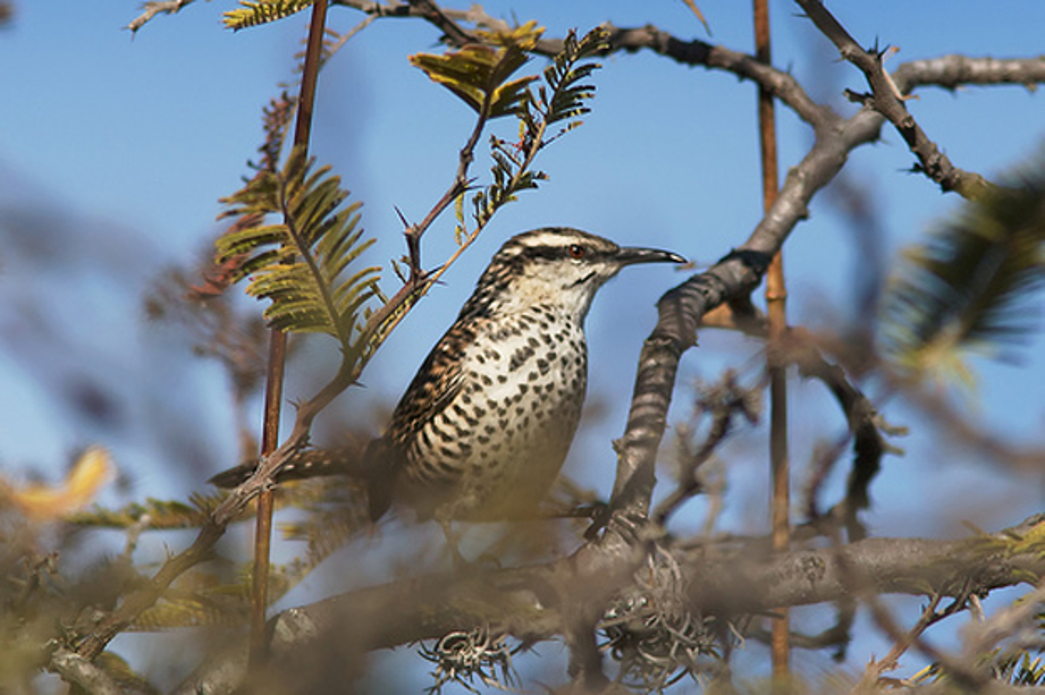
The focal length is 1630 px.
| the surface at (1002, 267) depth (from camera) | 33 centimeters. |
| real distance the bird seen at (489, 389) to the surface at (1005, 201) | 22 centimeters. |
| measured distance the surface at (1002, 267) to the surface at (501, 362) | 22 centimeters. |
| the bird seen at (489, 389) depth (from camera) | 51 centimeters. |
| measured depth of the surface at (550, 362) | 52 centimeters. |
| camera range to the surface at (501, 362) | 52 centimeters. |
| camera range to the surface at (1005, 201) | 32 centimeters. |
